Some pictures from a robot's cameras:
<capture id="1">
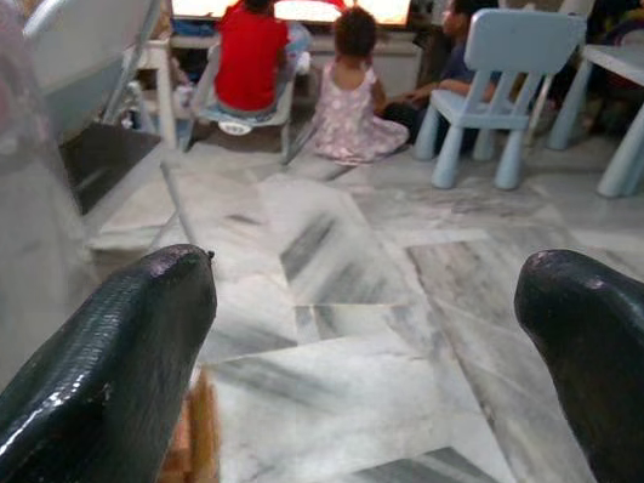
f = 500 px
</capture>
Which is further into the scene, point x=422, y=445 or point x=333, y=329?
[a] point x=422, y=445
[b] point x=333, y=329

b

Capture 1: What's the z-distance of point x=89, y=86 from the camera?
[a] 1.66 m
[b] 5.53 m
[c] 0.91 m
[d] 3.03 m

c

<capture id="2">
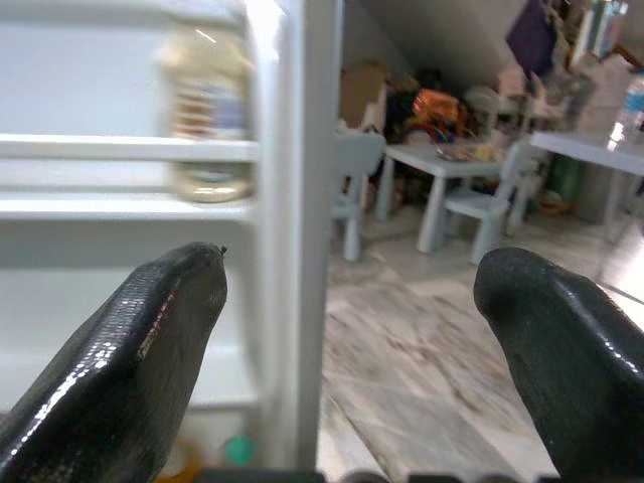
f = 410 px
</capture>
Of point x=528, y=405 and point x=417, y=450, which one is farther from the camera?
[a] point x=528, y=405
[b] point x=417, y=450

b

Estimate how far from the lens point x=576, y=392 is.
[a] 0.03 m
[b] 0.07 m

b

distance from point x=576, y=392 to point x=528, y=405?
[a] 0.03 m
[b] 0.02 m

b

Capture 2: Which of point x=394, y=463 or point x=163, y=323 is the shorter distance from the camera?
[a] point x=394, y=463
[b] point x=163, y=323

b

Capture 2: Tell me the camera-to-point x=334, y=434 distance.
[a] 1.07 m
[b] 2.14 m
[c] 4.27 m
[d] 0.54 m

a

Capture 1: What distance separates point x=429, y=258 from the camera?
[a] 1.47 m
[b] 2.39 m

a

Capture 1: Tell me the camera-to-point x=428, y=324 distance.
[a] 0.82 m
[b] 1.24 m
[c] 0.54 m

b

